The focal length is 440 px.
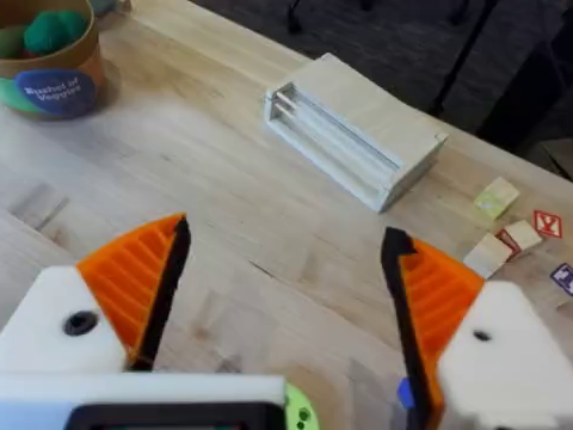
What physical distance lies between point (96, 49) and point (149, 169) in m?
0.147

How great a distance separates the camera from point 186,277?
42.3 centimetres

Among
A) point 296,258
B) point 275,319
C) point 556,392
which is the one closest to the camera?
point 556,392

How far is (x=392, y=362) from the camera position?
40.3cm

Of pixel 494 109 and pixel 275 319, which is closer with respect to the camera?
pixel 275 319

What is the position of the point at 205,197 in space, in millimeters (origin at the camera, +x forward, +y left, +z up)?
(475, 88, 19)

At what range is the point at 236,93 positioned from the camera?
566mm

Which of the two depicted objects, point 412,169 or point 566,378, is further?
point 412,169

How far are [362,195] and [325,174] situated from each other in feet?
0.166

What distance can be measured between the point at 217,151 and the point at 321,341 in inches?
9.71

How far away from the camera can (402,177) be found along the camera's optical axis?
456mm

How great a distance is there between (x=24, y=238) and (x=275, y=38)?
72.72 inches

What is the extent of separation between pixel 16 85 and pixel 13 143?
74 mm

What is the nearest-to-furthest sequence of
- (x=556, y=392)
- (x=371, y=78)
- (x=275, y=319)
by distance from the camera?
(x=556, y=392)
(x=275, y=319)
(x=371, y=78)

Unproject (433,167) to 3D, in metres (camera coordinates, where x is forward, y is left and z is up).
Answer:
(0.536, -0.179, 0.058)

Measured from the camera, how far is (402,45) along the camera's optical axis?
2.118m

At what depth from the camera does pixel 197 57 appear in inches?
23.47

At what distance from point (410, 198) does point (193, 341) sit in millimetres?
284

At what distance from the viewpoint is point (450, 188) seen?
52.1 centimetres

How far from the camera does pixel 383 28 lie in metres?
2.180

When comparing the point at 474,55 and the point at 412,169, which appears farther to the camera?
the point at 474,55

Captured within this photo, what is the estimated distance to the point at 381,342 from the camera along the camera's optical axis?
41.2 centimetres

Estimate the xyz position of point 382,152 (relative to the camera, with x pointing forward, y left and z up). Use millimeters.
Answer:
(476, -104, 68)
